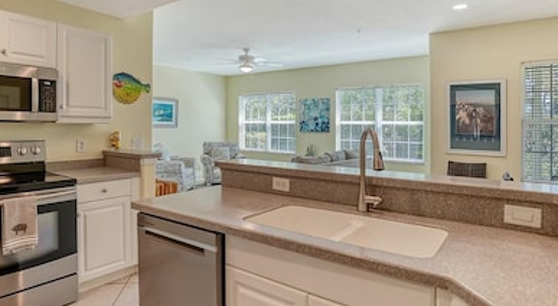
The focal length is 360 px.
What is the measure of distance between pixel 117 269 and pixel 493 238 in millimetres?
2733

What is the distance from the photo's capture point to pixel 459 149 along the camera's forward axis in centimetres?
497

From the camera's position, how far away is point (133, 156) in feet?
10.2

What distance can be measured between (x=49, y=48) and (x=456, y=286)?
3.08m

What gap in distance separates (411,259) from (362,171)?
24.2 inches

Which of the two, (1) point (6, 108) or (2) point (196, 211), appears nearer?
(2) point (196, 211)

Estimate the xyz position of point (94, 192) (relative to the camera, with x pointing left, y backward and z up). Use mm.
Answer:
(1418, -2776, -292)

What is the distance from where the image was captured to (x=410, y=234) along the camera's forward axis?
159 centimetres

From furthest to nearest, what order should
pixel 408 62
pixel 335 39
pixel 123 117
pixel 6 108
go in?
pixel 408 62
pixel 335 39
pixel 123 117
pixel 6 108

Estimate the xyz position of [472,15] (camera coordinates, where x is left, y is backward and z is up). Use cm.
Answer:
(-221, -407, 159)

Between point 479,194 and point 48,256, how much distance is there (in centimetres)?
265

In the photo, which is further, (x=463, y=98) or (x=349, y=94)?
(x=349, y=94)

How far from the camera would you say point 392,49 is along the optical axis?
19.8 ft

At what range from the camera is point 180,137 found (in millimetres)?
8226

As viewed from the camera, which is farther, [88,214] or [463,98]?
[463,98]

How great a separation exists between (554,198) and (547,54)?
3880mm

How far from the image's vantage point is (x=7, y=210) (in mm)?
2219

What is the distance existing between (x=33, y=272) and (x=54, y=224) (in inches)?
12.6

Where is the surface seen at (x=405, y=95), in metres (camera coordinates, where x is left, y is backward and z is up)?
(-2.42, -6.90, 1.12)

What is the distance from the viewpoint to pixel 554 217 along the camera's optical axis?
54.5 inches

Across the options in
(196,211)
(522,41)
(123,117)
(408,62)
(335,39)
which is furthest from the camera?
(408,62)

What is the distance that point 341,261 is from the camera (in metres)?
1.24

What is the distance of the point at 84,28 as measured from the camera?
10.2 feet
